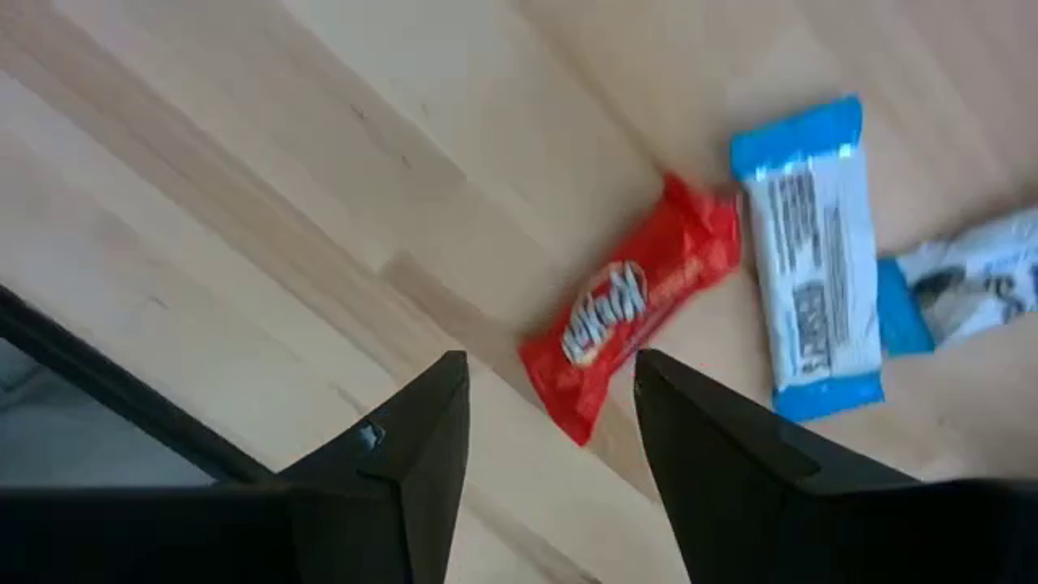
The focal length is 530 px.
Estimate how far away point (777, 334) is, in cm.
15.7
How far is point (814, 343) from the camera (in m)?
0.155
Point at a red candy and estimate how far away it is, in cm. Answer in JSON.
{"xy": [675, 253], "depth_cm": 13.7}
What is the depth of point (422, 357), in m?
0.179
